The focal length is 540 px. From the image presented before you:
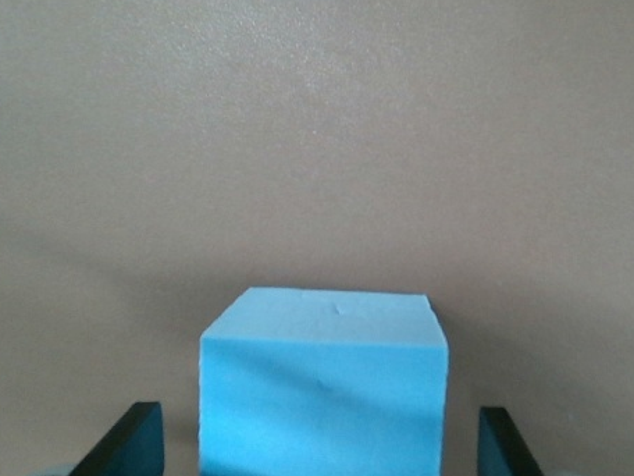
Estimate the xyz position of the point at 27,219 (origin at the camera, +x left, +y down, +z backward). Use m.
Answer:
(0.099, -0.007, -0.192)

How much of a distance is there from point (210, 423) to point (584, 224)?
0.446 feet

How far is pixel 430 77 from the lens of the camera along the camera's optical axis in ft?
0.584

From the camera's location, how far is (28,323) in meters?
0.196

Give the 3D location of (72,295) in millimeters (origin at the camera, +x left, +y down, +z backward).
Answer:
(84, 20, -193)

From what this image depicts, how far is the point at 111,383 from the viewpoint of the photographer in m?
0.194

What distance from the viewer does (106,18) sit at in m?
0.184

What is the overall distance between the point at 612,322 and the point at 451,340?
0.057 m

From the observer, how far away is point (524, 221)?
180 mm

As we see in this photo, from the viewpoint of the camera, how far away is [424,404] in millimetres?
128

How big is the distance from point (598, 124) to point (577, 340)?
0.248 ft

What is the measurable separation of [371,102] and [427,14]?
0.114 feet

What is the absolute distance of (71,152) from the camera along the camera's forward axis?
0.189 m

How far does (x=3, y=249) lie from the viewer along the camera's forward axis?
0.194 m
